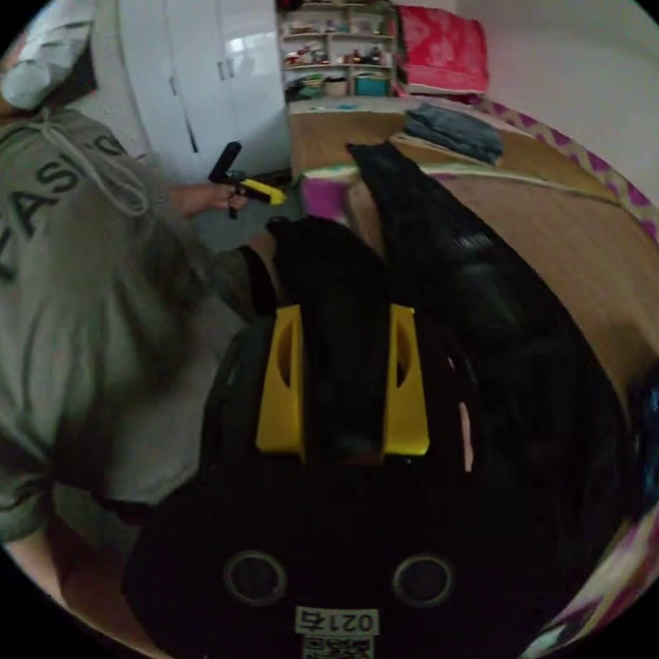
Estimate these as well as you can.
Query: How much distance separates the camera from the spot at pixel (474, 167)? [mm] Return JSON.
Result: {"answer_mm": 639}
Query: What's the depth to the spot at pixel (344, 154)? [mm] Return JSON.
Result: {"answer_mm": 704}
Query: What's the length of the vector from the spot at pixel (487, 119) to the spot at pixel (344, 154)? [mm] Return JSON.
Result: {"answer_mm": 2045}
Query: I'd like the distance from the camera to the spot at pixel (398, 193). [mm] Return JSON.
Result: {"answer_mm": 537}
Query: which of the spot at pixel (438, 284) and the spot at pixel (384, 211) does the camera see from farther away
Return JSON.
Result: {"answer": "spot at pixel (384, 211)"}
